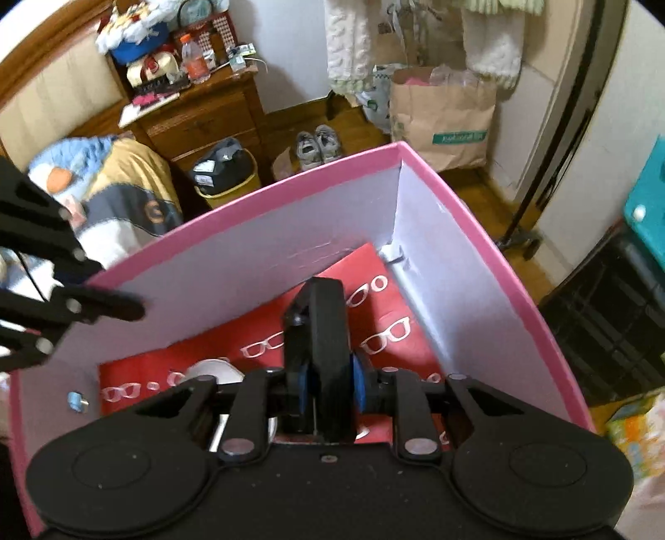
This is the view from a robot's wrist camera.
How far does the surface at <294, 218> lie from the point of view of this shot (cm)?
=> The surface at <294, 218> sits about 16.0 centimeters away.
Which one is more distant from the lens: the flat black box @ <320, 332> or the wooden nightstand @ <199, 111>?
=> The wooden nightstand lies farther out.
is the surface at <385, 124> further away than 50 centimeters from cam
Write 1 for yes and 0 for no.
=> 1
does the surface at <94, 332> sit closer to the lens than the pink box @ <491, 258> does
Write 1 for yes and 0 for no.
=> 0
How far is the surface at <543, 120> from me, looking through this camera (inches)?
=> I'd say 26.2 inches.
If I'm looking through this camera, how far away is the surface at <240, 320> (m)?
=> The camera is 0.223 meters from the surface at <240, 320>.
